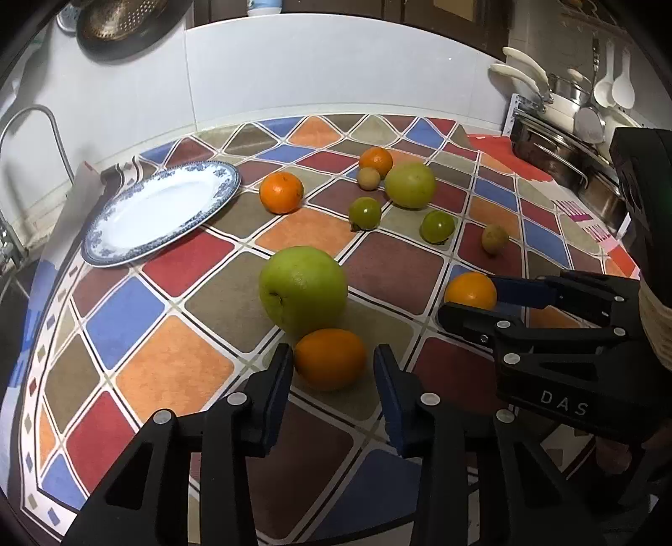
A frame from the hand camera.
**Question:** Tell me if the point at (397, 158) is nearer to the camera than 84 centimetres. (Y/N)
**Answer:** Y

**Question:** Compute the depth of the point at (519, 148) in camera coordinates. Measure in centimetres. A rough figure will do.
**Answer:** 44 centimetres

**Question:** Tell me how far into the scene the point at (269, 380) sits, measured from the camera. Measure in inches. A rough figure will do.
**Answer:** 4 inches

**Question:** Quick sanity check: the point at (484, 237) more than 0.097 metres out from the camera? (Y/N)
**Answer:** Y

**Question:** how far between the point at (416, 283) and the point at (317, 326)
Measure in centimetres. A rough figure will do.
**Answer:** 9 centimetres

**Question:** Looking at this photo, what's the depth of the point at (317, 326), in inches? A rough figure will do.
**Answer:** 5 inches

